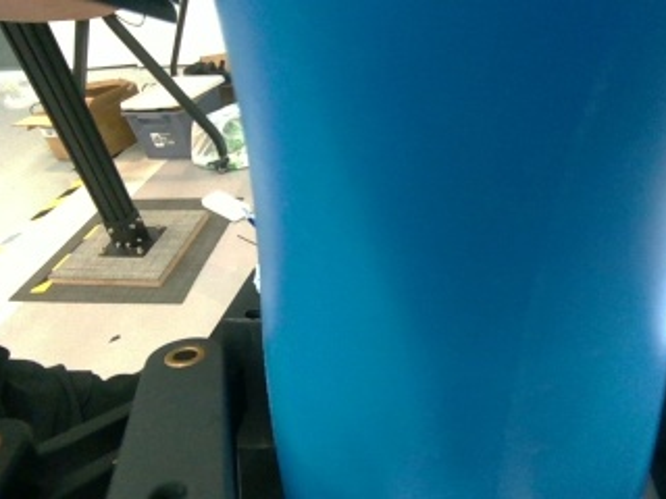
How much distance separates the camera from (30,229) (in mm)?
2057

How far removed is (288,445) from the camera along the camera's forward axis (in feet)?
0.228

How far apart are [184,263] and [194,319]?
0.321m

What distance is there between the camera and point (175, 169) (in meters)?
2.351

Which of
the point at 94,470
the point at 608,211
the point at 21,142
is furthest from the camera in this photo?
the point at 21,142

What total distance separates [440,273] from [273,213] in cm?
2.1

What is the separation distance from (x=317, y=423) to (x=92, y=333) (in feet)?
5.221

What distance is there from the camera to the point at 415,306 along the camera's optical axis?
0.049m

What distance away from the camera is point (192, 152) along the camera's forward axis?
2.372 metres

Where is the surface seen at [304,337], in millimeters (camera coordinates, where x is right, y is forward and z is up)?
(-3, 58, -11)

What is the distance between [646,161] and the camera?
0.132 feet

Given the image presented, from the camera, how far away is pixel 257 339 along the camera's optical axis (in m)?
0.089

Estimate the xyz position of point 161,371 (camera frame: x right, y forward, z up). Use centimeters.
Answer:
(-2.8, 7.6, -2.0)

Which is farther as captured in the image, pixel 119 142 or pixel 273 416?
pixel 119 142

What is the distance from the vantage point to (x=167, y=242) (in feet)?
5.926

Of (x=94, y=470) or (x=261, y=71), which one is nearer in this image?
(x=261, y=71)

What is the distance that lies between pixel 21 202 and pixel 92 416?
7.536 ft

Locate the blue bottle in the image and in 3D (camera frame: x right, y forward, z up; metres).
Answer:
[463,238], at (0.013, 0.044, 0.001)
